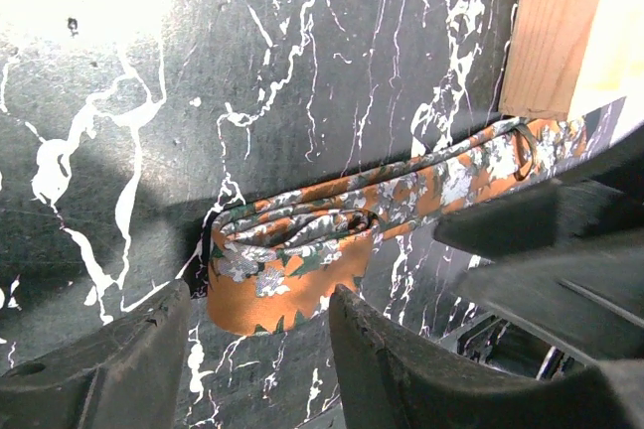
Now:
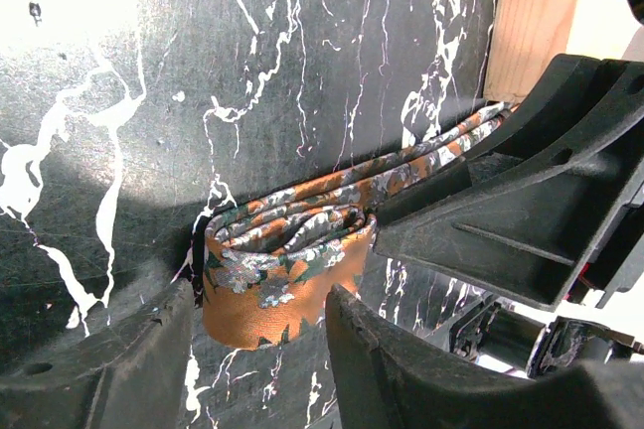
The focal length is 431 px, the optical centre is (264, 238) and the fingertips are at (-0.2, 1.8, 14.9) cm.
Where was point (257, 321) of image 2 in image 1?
[254, 309]
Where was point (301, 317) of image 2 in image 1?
[297, 309]
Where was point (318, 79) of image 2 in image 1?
[328, 90]
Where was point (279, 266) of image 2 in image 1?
[276, 259]
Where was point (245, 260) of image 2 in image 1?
[245, 252]
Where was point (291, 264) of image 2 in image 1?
[287, 258]
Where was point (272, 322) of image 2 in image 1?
[268, 311]
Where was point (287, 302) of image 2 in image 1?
[283, 294]
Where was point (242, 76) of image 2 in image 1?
[255, 85]
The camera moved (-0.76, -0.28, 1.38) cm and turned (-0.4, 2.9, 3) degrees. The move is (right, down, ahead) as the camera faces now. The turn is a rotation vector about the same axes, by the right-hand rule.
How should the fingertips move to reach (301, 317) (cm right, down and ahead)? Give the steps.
Same point in image 1: (297, 309)
Lens distortion: small
With the camera's turn undone = (297, 309) rotated by (0.4, -2.9, -3) degrees = (279, 304)
Shift in x = 279 − 301 = -22 px
Pixels from centre = 279 − 264 = 15 px
Depth = (focal length × move right − pixels from centre × move ahead) ÷ shift = (431 × (-0.76) − 15 × 1.38) ÷ (-22) = (-327.56 − 20.7) ÷ (-22) = -348.26 ÷ (-22) = 15.8 cm
Right of the camera = (x − centre x) × depth ÷ focal length = (301 − 264) × 15.8 ÷ 431 = 1.4 cm
Down from the camera = (y − centre y) × depth ÷ focal length = (317 − 238) × 15.8 ÷ 431 = 2.9 cm
From the fingertips = (right, down, depth) − fingertips = (1.4, 2.9, 15.8) − (-0.2, 1.8, 14.9) = (1.6, 1.1, 0.9) cm
Is that point where the fingertips would close? maybe
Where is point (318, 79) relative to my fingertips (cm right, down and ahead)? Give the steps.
Same point in image 1: (328, 90)
Lens distortion: small
With the camera's turn undone = (328, 90) rotated by (0.4, -2.9, -3) degrees = (298, 85)
Shift in x = 298 − 318 = -20 px
Pixels from centre = 298 − 264 = 34 px
Depth = (focal length × move right − pixels from centre × move ahead) ÷ shift = (431 × (-0.76) − 34 × 1.38) ÷ (-20) = (-327.56 − 46.92) ÷ (-20) = -374.48 ÷ (-20) = 18.7 cm
Right of the camera = (x − centre x) × depth ÷ focal length = (318 − 264) × 18.7 ÷ 431 = 2.3 cm
Down from the camera = (y − centre y) × depth ÷ focal length = (79 − 238) × 18.7 ÷ 431 = -6.9 cm
From the fingertips = (right, down, depth) − fingertips = (2.3, -6.9, 18.7) − (-0.2, 1.8, 14.9) = (2.5, -8.7, 3.8) cm
Is that point where the fingertips would close? no
